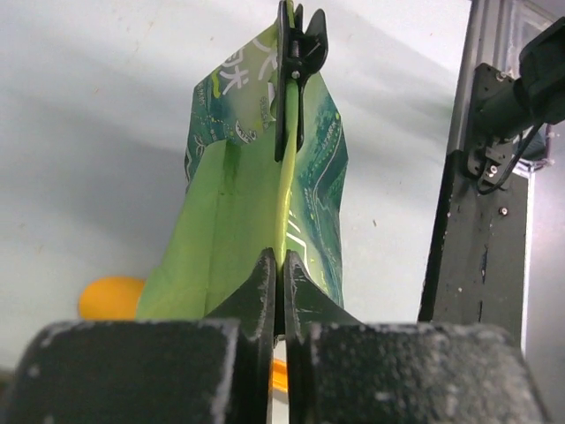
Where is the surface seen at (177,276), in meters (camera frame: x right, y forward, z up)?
(-0.054, 0.170, -0.029)

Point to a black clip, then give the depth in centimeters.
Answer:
(296, 62), 16.6 centimeters

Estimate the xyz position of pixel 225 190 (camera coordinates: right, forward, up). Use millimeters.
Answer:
(-34, 194, 15)

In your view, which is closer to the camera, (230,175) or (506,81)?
(230,175)

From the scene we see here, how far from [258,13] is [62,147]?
0.927 feet

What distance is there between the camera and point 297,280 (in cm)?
10.6

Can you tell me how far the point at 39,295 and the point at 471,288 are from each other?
1.439ft

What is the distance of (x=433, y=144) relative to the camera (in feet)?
1.487

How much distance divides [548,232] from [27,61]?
64.5 centimetres

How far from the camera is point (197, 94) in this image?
24.7 centimetres

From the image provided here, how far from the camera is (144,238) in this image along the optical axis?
31.7cm

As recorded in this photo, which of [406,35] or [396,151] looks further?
[406,35]

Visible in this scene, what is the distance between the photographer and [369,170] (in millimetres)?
412

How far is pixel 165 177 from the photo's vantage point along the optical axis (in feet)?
1.112

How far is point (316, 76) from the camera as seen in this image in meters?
0.231

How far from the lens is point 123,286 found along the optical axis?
29.7cm

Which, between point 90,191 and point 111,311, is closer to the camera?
point 111,311

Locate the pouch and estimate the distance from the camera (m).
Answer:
[256, 177], 0.187 m

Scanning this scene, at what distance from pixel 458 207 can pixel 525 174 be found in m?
0.140
